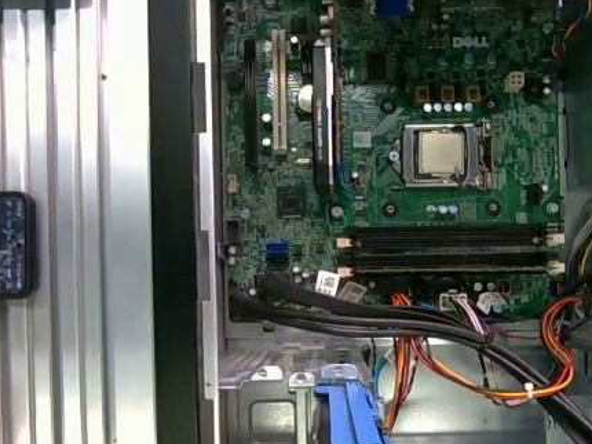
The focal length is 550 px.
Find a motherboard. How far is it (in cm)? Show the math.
Pixel: (412, 130)
Endpoints: (391, 0), (391, 291)
Span in pixels = 291 - 0 = 291 px
Physical span: about 20.7 cm
Depth = focal length * physical span / span in pixels = 550 * 20.7 / 291 = 39.1 cm
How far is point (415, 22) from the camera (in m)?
0.394
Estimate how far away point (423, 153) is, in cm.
38.7
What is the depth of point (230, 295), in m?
0.377
